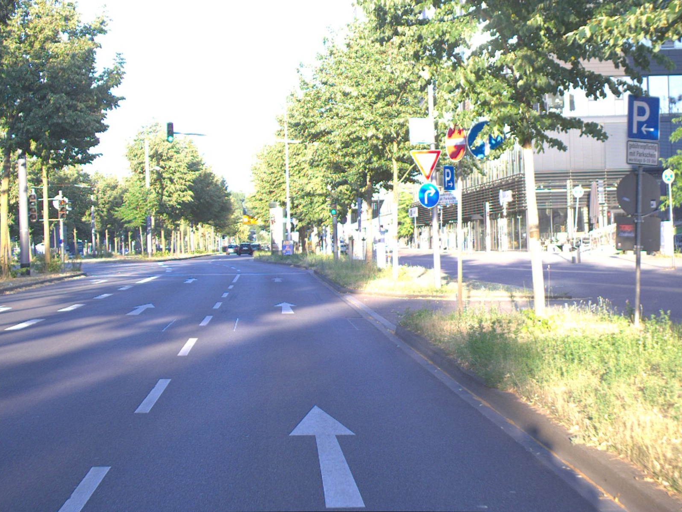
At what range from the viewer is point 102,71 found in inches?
1834

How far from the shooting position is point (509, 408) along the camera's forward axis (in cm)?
1248

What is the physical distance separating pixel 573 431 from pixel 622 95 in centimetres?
979

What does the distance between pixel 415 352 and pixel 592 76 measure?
14.1 ft

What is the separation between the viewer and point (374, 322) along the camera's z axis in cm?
2537

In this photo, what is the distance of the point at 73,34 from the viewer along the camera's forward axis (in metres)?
49.1

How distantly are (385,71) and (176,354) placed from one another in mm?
21204

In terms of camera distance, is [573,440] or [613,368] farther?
[613,368]

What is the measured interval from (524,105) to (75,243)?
149ft

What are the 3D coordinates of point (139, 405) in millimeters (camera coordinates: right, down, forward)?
(-1817, 1336, 13204)

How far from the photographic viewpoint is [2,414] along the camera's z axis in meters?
12.6

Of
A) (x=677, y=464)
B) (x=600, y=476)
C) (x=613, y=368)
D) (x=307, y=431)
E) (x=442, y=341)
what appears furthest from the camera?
(x=442, y=341)

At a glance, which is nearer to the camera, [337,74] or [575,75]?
[575,75]

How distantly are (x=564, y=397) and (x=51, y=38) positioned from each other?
37.9 m

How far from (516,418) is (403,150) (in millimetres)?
27598

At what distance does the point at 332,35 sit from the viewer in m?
47.5

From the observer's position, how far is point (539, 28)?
1718 cm

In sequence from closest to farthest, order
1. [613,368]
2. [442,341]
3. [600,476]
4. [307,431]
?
[600,476], [307,431], [613,368], [442,341]

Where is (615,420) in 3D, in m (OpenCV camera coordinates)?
(1.85, 1.10, 9.82)

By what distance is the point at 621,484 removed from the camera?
27.2ft

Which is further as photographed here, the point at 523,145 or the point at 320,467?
the point at 523,145

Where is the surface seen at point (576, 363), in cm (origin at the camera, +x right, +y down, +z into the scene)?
(217, 98, 1347)

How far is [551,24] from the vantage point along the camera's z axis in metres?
17.1
